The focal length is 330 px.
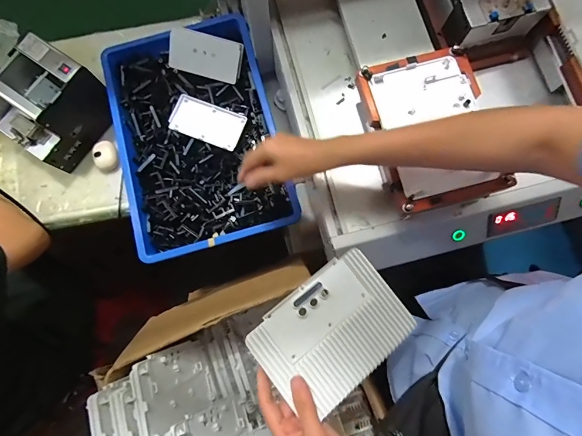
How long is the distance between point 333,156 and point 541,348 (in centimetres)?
26.3

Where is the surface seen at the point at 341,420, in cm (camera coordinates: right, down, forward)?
(9.8, 39.3, 63.5)

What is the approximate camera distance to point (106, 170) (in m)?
0.658

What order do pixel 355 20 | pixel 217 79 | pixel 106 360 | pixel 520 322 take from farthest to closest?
pixel 106 360 > pixel 217 79 > pixel 355 20 > pixel 520 322

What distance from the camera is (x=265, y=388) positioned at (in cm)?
37.8

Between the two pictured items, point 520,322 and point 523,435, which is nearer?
point 523,435

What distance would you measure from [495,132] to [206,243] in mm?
437

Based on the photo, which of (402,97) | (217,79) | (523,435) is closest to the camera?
(523,435)

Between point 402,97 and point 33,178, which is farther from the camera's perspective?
point 33,178

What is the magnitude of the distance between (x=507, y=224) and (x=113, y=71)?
0.750 meters

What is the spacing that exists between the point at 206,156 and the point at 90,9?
1.811 feet

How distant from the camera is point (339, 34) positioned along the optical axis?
0.548 m

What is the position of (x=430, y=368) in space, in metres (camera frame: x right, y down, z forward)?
(0.182, 0.198, 0.428)

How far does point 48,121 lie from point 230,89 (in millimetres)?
323

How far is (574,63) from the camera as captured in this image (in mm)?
468

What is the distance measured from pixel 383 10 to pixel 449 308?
46.6cm

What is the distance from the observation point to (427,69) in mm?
463

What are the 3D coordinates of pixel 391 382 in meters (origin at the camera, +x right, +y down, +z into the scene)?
(0.155, 0.255, 0.505)

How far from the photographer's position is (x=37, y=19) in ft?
2.628

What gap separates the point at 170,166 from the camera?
607mm

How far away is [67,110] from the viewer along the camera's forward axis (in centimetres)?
57.9

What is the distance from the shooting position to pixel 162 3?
31.76 inches

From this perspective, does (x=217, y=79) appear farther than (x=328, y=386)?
Yes
